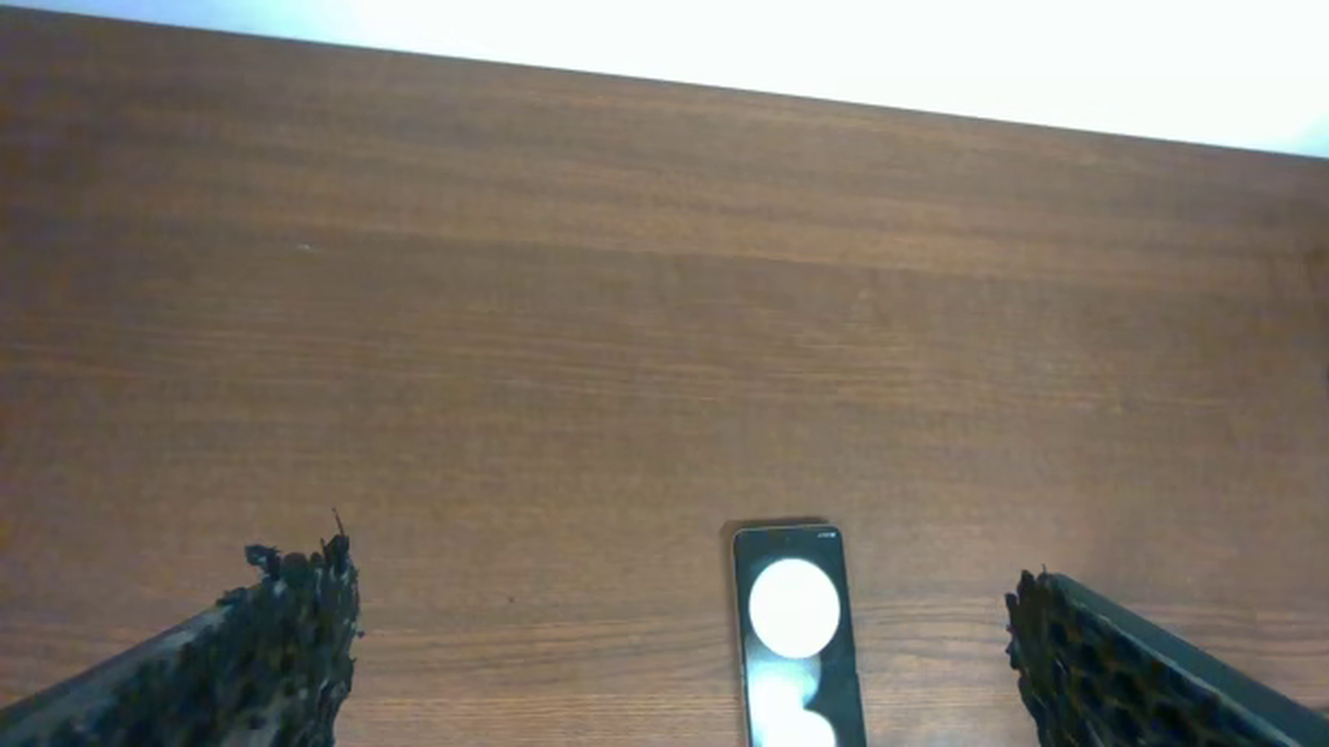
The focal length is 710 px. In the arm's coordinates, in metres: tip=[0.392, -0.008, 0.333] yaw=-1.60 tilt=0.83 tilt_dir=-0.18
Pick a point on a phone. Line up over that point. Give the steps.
Phone: pixel (801, 693)
Spot straight below the gripper: (598, 621)
Offset right in the picture ≈ 0.120 m
Offset up in the picture ≈ -0.040 m
Picture right, in the arm's axes = (cos(yaw), sin(yaw)) = (cos(-1.60), sin(-1.60)) = (-0.029, -1.000)
Picture up, in the arm's axes = (-sin(yaw), cos(yaw)) = (1.000, -0.029)
Move = offset right · picture right + offset up · picture up = 0.120 · (-0.029, -1.000) + (-0.040) · (1.000, -0.029) = (-0.043, -0.119) m
Goal = tip + move = (0.392, -0.008) + (-0.043, -0.119) = (0.349, -0.127) m
Length of the move = √((-0.043)² + (-0.119)²) = 0.127 m
Lined up before the move (within 0.02 m)? 0.127 ≥ 0.02, so no
